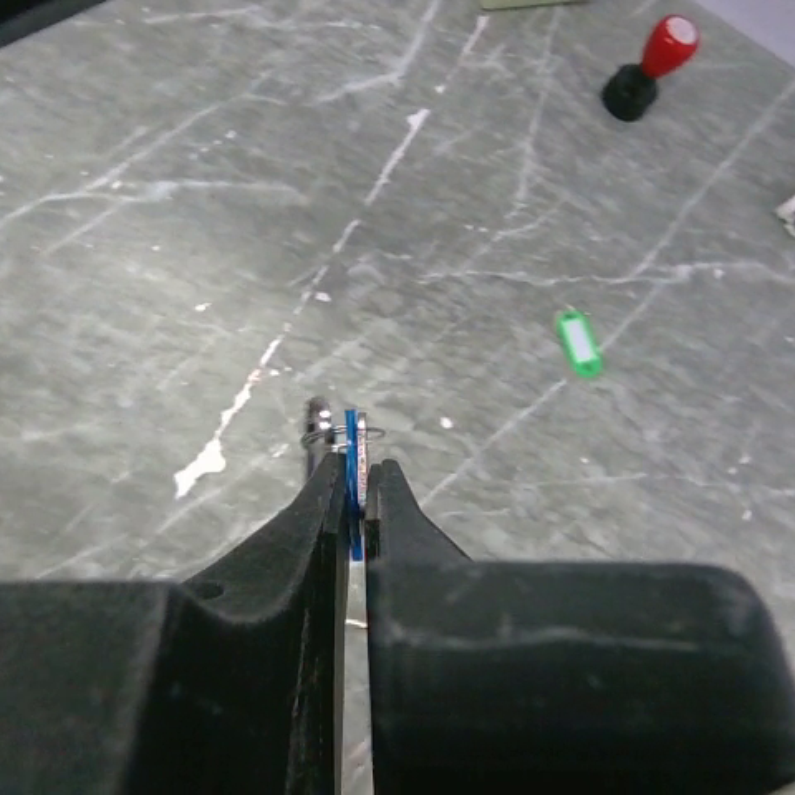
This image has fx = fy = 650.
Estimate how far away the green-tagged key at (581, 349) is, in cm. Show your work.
Actual span ≈ 4.9 cm
Endpoints: (567, 312), (592, 377)
Span in pixels = √((592 - 567)² + (377 - 312)²) = 70 px
Distance = focal length · actual span / span in pixels = 650 · 4.9 / 70 = 45.5 cm
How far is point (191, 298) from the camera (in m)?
0.39
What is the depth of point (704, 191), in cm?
52.9
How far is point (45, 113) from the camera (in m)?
0.40
